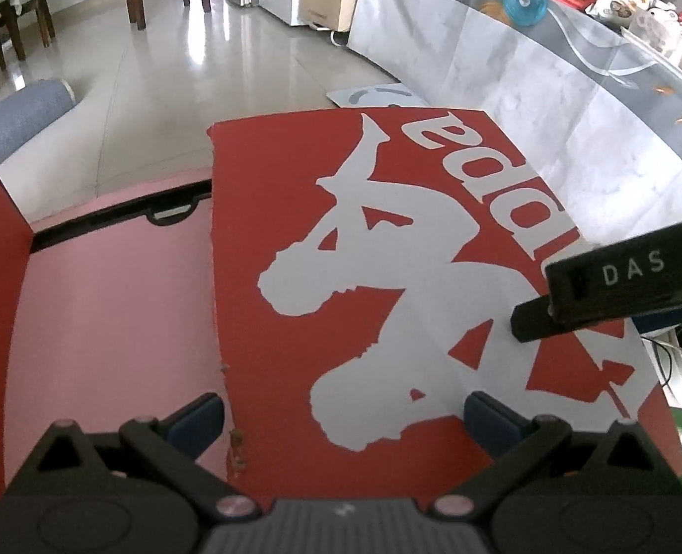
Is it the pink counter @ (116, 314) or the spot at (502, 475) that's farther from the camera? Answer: The pink counter @ (116, 314) sits farther back.
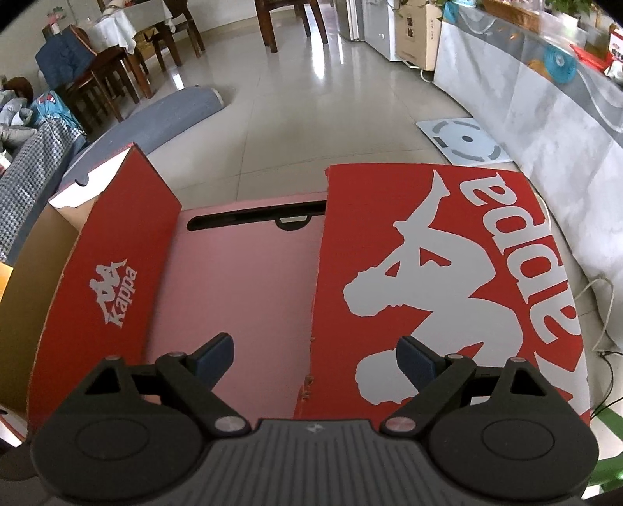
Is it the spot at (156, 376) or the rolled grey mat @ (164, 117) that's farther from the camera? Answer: The rolled grey mat @ (164, 117) sits farther back.
